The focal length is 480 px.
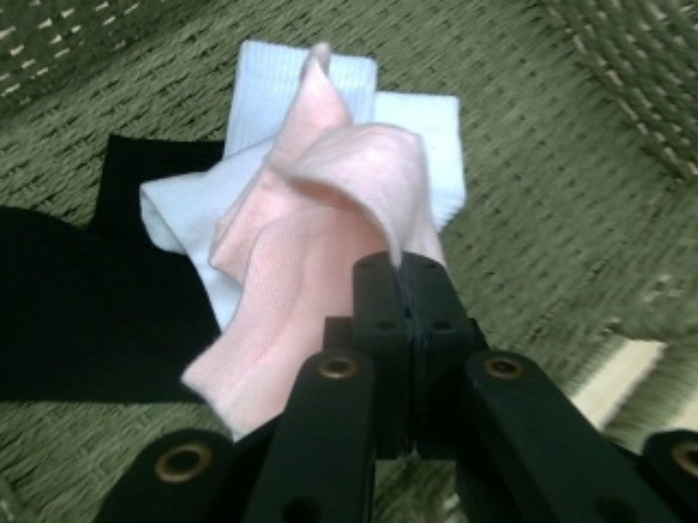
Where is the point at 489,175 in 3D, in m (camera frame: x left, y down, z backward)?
(-0.079, -0.049, -0.266)

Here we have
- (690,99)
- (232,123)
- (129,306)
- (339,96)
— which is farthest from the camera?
(690,99)

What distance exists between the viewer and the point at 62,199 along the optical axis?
0.217 m

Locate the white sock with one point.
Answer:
[291,88]

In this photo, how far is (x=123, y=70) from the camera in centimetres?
23.0

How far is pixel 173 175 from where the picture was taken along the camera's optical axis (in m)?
0.220

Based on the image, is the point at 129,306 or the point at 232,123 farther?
the point at 232,123

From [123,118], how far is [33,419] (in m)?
0.141

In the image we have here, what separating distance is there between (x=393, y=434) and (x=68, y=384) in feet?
0.563

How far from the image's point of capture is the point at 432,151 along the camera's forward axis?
25.2cm

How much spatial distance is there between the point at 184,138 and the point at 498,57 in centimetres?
18.6

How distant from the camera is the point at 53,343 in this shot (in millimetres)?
196

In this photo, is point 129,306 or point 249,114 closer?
point 129,306

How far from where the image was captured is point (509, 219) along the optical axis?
264mm

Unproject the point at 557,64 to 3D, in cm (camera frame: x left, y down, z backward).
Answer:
(-12.7, -12.1, -28.7)

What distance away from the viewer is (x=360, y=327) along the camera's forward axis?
8.2cm

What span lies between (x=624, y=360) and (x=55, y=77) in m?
0.280

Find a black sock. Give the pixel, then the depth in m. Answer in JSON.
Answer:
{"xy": [40, 303], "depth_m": 0.194}

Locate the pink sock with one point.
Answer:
(313,251)

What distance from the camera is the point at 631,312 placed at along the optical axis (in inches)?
7.73
